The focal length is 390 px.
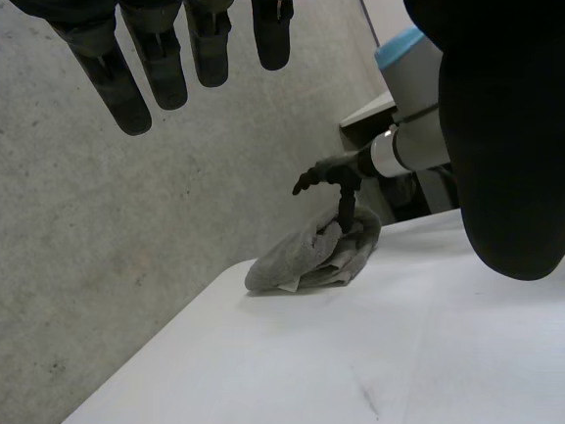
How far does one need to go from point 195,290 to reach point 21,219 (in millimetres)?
371

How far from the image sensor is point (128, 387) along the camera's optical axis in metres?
0.59

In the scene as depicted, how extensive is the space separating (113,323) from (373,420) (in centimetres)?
53.5

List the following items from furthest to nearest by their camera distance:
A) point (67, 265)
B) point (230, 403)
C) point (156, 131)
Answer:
1. point (156, 131)
2. point (67, 265)
3. point (230, 403)

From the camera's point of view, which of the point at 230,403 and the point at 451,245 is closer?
the point at 230,403

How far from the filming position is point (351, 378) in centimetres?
38.6

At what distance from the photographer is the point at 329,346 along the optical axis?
0.45m

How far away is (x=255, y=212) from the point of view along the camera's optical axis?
1099 millimetres

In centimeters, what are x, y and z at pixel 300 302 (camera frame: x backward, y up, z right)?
(-59.4, -14.0, 2.7)

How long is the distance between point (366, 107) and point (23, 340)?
5.617 feet

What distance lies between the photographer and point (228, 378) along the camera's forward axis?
484mm

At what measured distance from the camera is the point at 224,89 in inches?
44.22

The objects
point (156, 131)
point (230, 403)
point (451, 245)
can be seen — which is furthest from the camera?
point (156, 131)

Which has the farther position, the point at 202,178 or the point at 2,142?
the point at 202,178

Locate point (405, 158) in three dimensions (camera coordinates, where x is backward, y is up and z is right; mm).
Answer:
(-506, 71, 162)

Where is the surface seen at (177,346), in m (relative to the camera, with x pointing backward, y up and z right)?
(-0.650, -0.229, -0.179)

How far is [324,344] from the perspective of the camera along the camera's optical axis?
0.46 m

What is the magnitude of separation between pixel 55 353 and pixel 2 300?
115 millimetres

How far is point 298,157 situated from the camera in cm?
136.5

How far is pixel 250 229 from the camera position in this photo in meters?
1.07

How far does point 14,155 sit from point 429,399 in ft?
2.28

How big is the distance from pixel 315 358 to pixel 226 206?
0.63 meters

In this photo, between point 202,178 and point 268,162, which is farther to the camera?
point 268,162
